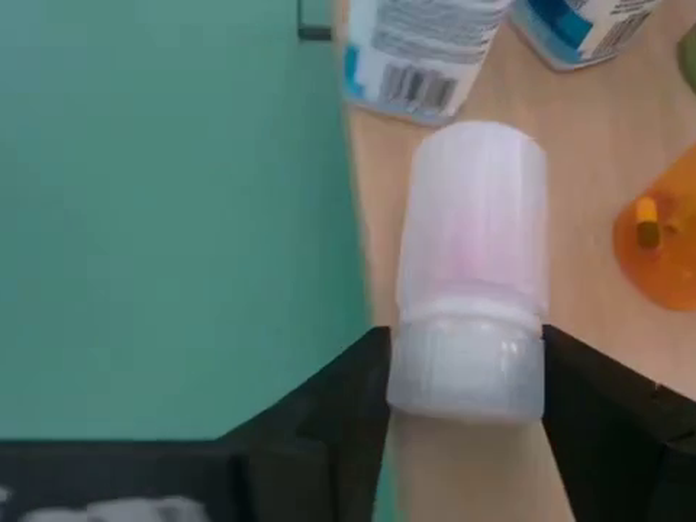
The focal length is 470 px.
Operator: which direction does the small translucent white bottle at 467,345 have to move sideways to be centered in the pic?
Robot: left
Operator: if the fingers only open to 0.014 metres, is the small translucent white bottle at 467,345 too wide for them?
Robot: Yes.
